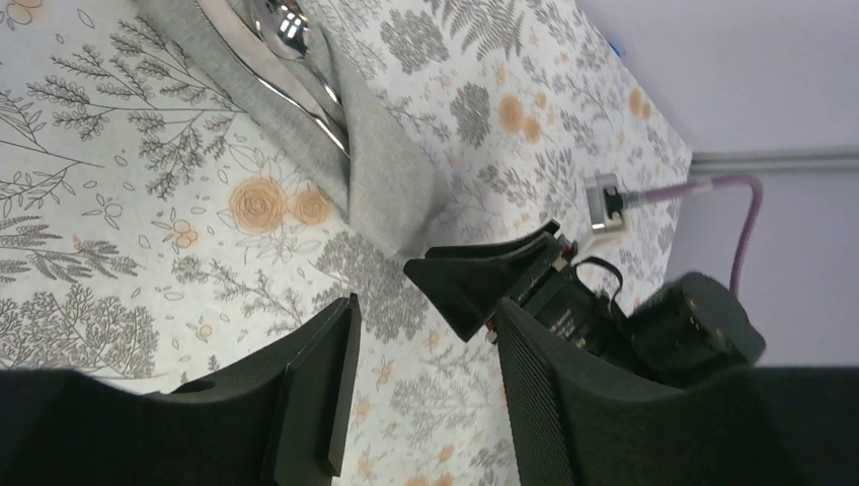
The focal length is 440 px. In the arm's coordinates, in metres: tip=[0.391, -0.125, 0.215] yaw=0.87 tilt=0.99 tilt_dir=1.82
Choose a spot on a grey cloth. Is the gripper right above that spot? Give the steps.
Grey cloth: pixel (383, 184)
Spot straight below the gripper: (232, 247)
Offset right in the image ≈ 0.110 m
Offset up in the image ≈ 0.043 m
Image right, in the arm's axes = (cos(yaw), sin(yaw)) = (cos(0.87), sin(0.87)) = (0.645, 0.764)
Image up, in the arm's axes = (-sin(yaw), cos(yaw)) = (-0.764, 0.645)
Move = offset right · image right + offset up · image up = 0.110 · (0.645, 0.764) + 0.043 · (-0.764, 0.645) = (0.038, 0.112) m
New position = tip + move = (0.391, -0.125) + (0.038, 0.112) = (0.429, -0.013) m
Distance to move = √(0.038² + 0.112²) = 0.118 m
Lined up (within 0.02 m)? 0.118 ≥ 0.02, so no
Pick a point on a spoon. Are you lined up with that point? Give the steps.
Spoon: pixel (282, 39)
Spot straight below the gripper: (232, 247)
Offset right in the image ≈ 0.036 m
Offset up in the image ≈ 0.142 m
Image right, in the arm's axes = (cos(yaw), sin(yaw)) = (cos(0.87), sin(0.87)) = (0.645, 0.764)
Image up, in the arm's axes = (-sin(yaw), cos(yaw)) = (-0.764, 0.645)
Move = offset right · image right + offset up · image up = 0.036 · (0.645, 0.764) + 0.142 · (-0.764, 0.645) = (-0.085, 0.119) m
New position = tip + move = (0.391, -0.125) + (-0.085, 0.119) = (0.306, -0.006) m
Distance to move = √((-0.085)² + 0.119²) = 0.146 m
Lined up (within 0.02 m)? 0.146 ≥ 0.02, so no
